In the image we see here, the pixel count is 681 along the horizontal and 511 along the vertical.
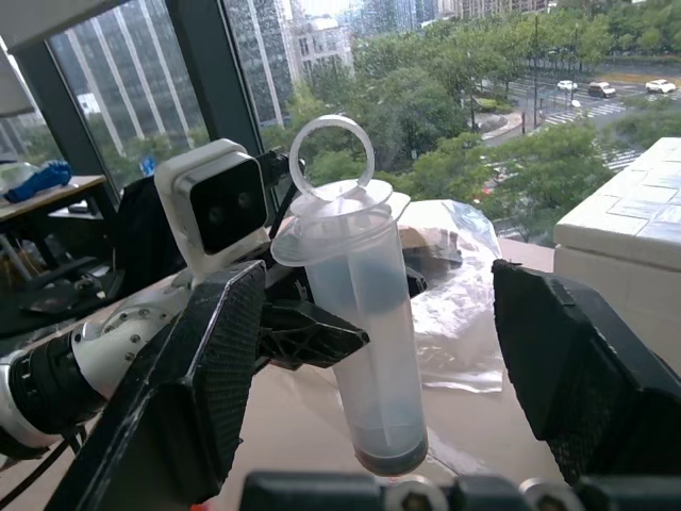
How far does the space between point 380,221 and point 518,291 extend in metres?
0.088

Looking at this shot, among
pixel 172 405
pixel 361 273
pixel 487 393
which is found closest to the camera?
pixel 172 405

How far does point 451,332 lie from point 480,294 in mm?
56

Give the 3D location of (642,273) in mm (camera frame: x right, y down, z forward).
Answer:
(201, 11, 269)

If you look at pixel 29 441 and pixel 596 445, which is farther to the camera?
pixel 29 441

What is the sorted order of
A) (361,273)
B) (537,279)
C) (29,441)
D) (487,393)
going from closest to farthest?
1. (537,279)
2. (361,273)
3. (29,441)
4. (487,393)

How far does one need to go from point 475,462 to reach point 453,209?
1.032 feet

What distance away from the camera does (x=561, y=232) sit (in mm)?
296

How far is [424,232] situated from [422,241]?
0.011 m

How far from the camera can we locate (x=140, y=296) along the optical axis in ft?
0.904

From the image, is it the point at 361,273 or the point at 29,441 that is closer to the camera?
the point at 361,273

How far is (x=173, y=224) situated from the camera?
20.1 cm

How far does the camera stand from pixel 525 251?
53.0cm

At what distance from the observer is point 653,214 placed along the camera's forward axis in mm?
251

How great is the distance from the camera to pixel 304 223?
0.183 metres

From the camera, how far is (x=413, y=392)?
0.712 ft

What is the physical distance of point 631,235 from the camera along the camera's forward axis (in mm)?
259

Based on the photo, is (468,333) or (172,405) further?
(468,333)

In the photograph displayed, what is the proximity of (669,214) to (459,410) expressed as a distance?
0.723 feet

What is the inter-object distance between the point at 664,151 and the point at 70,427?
1.496 ft

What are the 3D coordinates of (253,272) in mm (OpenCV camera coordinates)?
(-18, 4, 96)

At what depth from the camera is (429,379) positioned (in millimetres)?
403

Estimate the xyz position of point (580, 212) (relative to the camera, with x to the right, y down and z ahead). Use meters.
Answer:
(0.171, -0.030, 0.286)
